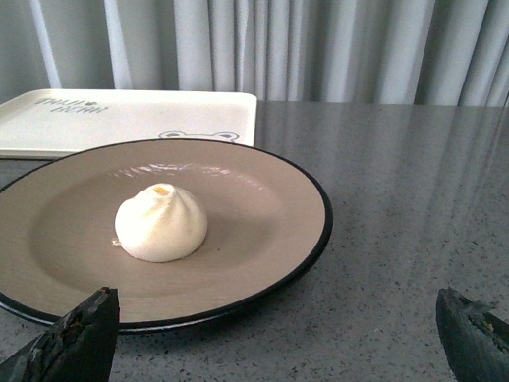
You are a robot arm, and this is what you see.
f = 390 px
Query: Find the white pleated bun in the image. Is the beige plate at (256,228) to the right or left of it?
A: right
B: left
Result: A
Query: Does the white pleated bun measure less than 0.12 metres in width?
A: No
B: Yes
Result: B
